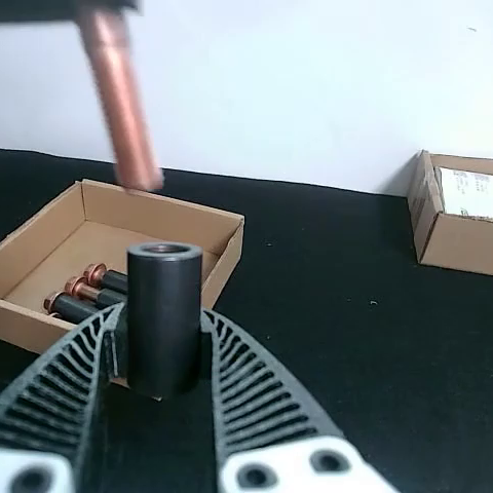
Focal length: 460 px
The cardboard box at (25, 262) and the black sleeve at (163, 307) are 28.0 centimeters apart.
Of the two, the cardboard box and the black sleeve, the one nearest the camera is the black sleeve.
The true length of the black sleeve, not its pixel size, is 4.2 centimeters.
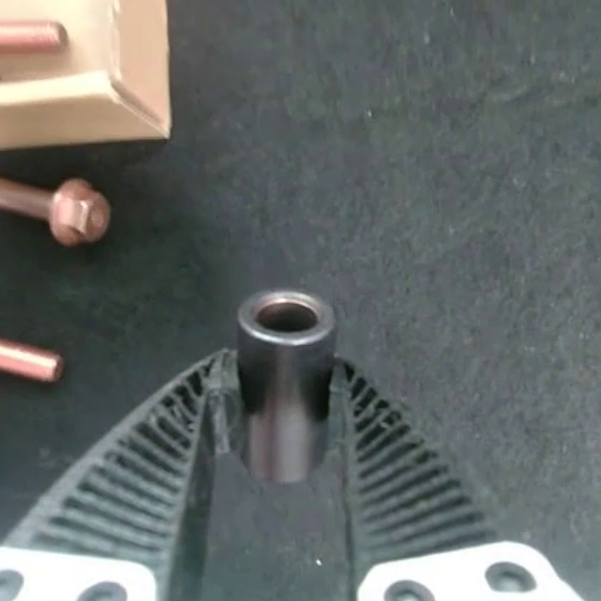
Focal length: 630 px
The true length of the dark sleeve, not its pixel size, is 4.2 centimeters.
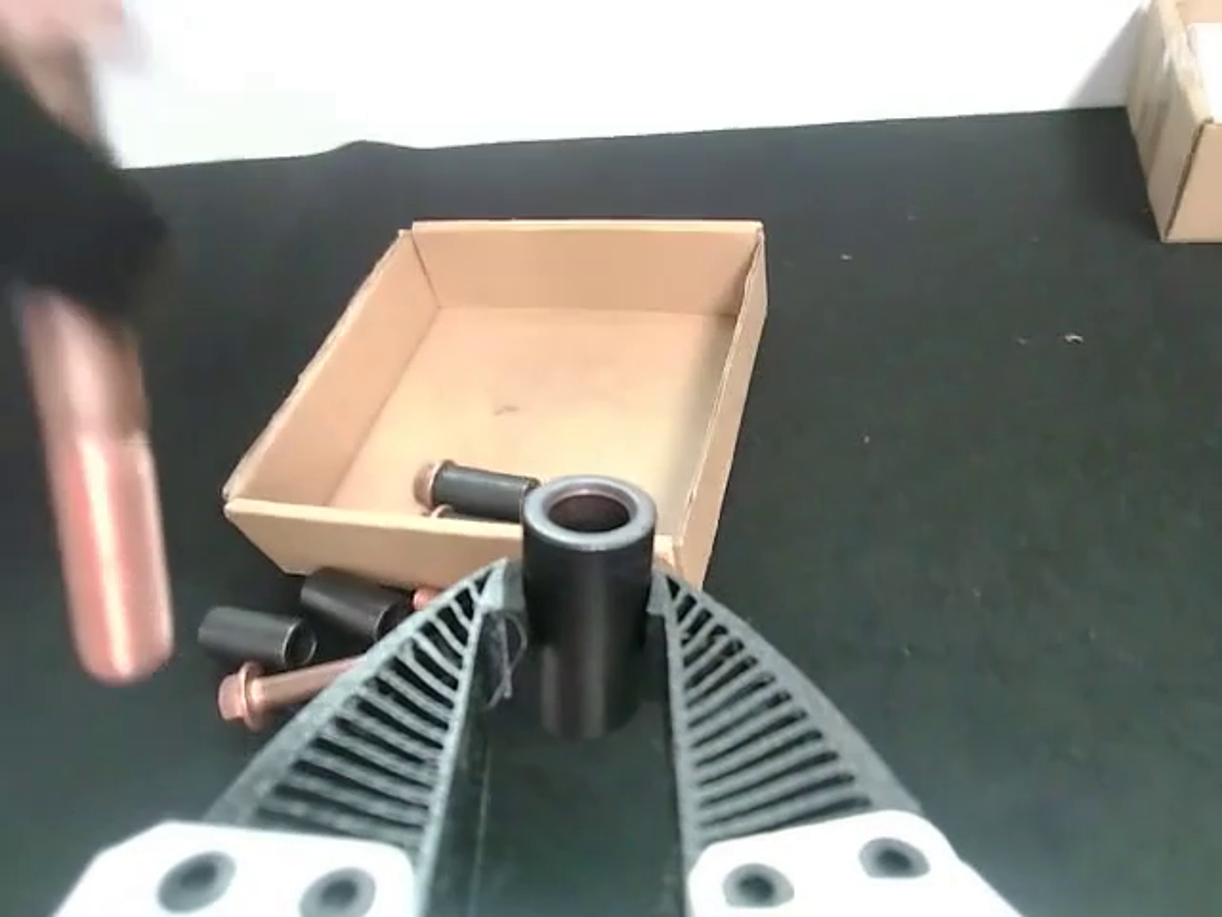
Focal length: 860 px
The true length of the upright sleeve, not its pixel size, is 4.2 centimeters.
